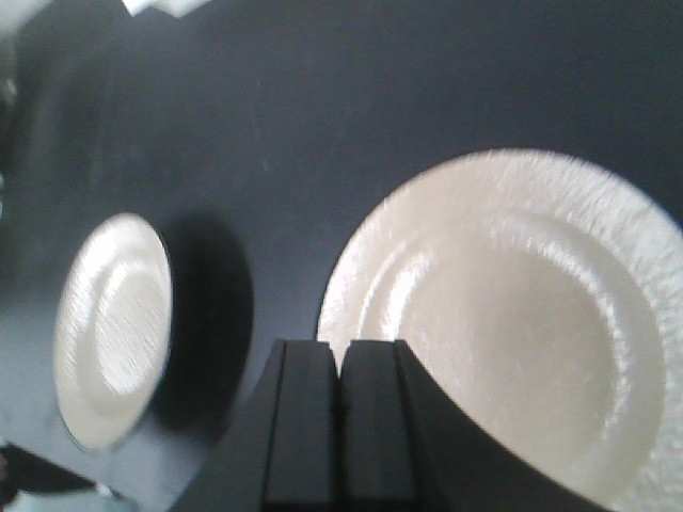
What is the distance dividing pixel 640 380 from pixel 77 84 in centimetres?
82.5

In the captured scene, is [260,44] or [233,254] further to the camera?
[260,44]

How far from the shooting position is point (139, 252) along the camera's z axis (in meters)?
0.51

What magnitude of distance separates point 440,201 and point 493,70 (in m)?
0.11

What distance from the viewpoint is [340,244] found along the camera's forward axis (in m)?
0.41

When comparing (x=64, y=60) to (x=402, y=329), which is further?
(x=64, y=60)

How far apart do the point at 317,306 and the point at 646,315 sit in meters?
0.23

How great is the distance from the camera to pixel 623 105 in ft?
0.97

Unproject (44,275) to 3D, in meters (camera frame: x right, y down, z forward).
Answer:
(-0.405, 0.050, 0.727)

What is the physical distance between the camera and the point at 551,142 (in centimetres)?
31.6

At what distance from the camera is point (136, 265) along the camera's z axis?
52.6 centimetres

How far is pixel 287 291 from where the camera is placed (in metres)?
0.43

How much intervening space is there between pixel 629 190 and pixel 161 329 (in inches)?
15.50

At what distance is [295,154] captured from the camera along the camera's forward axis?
0.46 m

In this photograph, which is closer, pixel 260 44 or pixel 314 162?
pixel 314 162

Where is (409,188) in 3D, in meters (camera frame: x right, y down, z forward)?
(0.041, -0.031, 0.318)

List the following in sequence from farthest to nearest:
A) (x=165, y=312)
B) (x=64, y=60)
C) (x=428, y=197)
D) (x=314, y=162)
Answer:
(x=64, y=60) → (x=165, y=312) → (x=314, y=162) → (x=428, y=197)

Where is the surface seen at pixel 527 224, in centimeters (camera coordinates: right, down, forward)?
(9.6, -0.7, 27.4)

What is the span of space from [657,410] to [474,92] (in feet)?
0.74

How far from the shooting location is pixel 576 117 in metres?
0.31

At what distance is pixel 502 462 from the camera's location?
7.3 centimetres

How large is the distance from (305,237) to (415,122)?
0.13 metres

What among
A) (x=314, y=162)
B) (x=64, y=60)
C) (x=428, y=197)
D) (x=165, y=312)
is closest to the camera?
(x=428, y=197)
